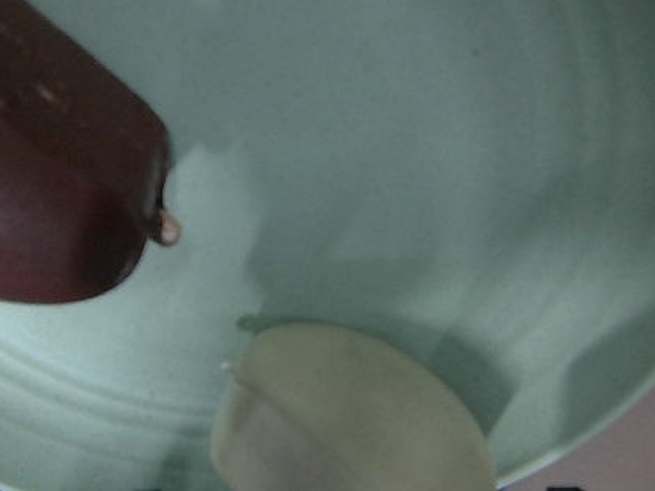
Please compute the straight-line distance between the spot at column 584, row 377 and the spot at column 407, row 144. Use inches. Use a full sentence.
The segment joining the spot at column 584, row 377 and the spot at column 407, row 144 has a length of 2.6 in.
Is the spot at column 69, row 142 more in the foreground than the spot at column 446, row 122? (yes/no)
Yes.
Tell me how far it is between the spot at column 69, row 142 and the spot at column 446, row 122. Use inches. Use a full sentence.
The vector from the spot at column 69, row 142 to the spot at column 446, row 122 has a length of 2.7 in.
If I'm looking through this camera, how far away is the spot at column 549, row 120, in inches? Use a full sentence.
From the look of it, the spot at column 549, row 120 is 5.3 in from the camera.
Out of the spot at column 596, row 66 and the spot at column 584, row 377, which one is the farther away? Use a full sentence.
Of the spot at column 596, row 66 and the spot at column 584, row 377, the one with the larger depth is the spot at column 584, row 377.
At what distance from the camera does the spot at column 633, row 219 appear, in inches? Use a full sentence.
The distance between the camera and the spot at column 633, row 219 comes out to 5.4 in.
Quick one: depth of the spot at column 407, row 144, in inches? Use a full sentence.
From the lens, the spot at column 407, row 144 is about 5.6 in away.
